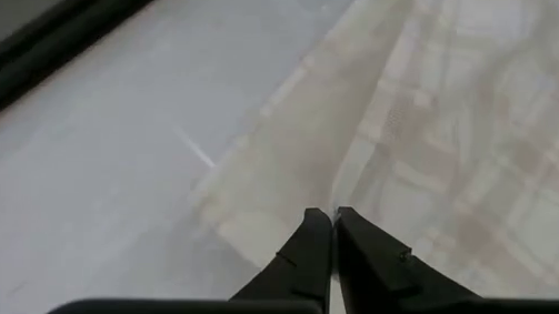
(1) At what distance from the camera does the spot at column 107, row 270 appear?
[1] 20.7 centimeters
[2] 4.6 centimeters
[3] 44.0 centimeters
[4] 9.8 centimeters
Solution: [1] 20.7 centimeters
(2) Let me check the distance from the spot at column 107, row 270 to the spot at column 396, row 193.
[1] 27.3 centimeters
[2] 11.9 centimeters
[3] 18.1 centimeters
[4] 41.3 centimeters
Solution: [3] 18.1 centimeters
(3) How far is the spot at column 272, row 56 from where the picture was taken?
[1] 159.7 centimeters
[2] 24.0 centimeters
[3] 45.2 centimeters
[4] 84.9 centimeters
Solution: [2] 24.0 centimeters
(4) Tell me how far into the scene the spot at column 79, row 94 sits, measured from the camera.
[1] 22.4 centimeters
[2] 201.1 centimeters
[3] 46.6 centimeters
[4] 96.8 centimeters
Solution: [1] 22.4 centimeters
